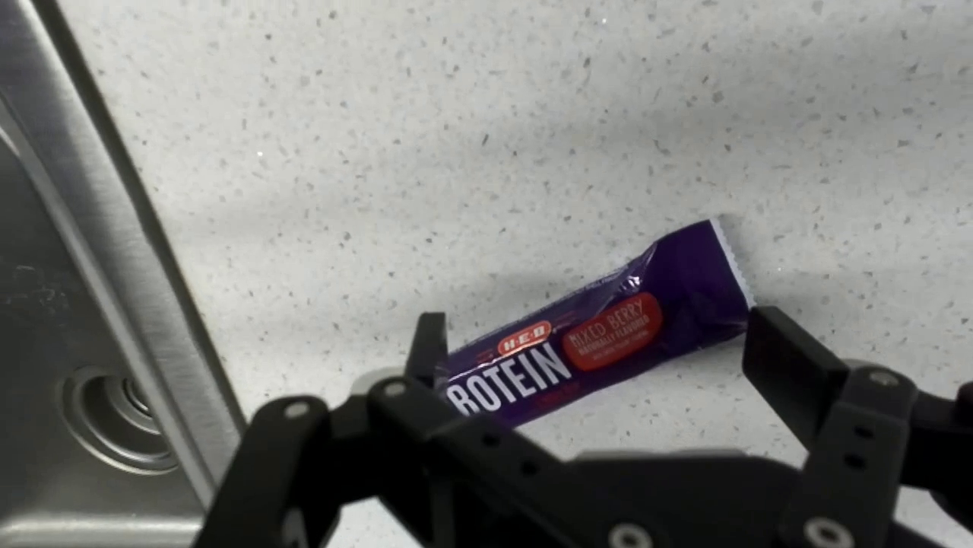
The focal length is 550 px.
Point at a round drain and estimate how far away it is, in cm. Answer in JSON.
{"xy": [106, 413], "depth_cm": 49.0}
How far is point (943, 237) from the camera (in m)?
0.181
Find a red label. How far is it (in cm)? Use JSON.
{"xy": [623, 328], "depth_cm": 19.0}
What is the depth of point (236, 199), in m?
0.206
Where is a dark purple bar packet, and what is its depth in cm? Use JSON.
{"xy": [663, 309], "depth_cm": 18.8}
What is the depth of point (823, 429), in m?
0.090
